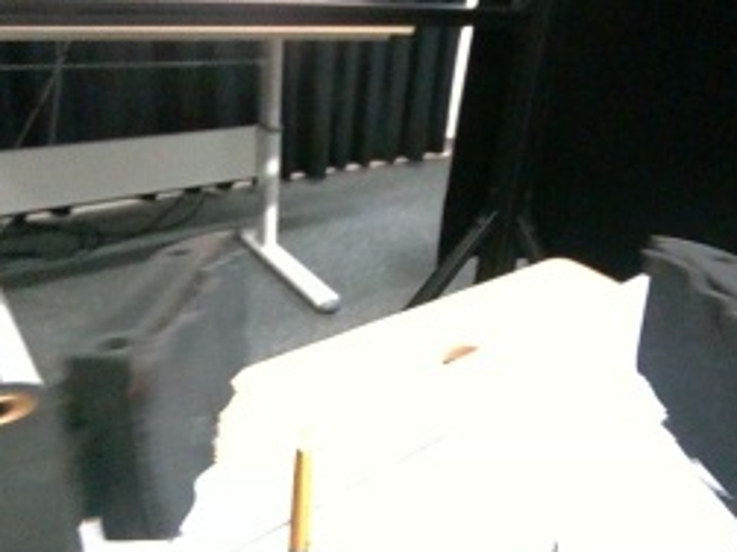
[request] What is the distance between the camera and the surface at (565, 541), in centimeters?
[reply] 35.5 centimeters
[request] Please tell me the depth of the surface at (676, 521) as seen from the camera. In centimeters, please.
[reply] 37.5 centimeters
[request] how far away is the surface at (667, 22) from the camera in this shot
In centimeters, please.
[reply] 119.7 centimeters
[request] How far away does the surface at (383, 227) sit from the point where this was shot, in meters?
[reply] 2.113 meters
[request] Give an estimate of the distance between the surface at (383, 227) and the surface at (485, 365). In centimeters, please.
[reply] 163.1 centimeters
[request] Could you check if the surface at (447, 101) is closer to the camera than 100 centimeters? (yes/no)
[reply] No
